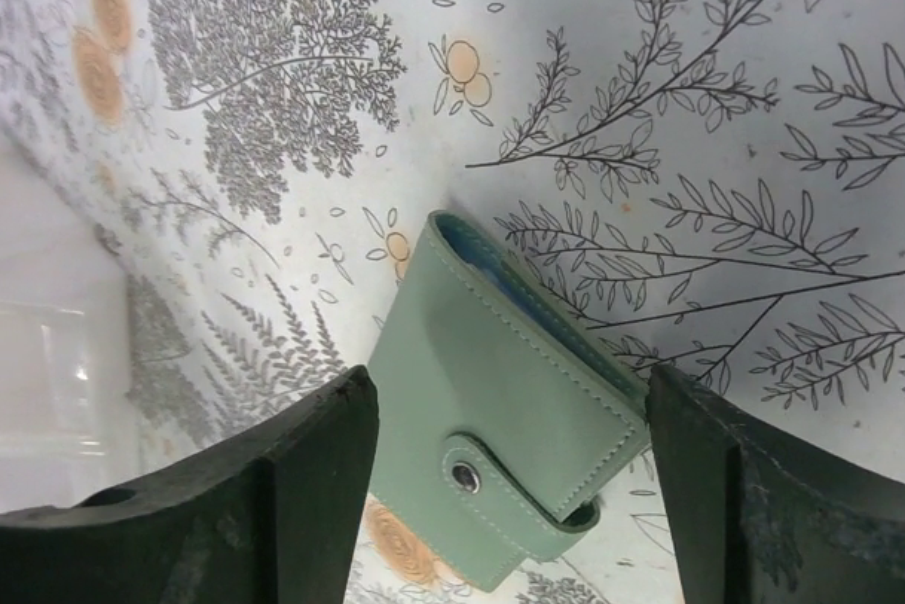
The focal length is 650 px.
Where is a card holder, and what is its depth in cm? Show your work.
Pixel: (513, 424)
Opposite edges: (385, 322), (596, 521)
Size in pixels = √((596 − 385)² + (521 − 322)²) = 290 px
True size ≈ 7.9 cm
Depth = focal length × true size ÷ size in pixels = 650 × 7.9 ÷ 290 = 17.7 cm
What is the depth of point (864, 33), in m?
0.102
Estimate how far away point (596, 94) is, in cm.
13.5
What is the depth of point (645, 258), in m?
0.142
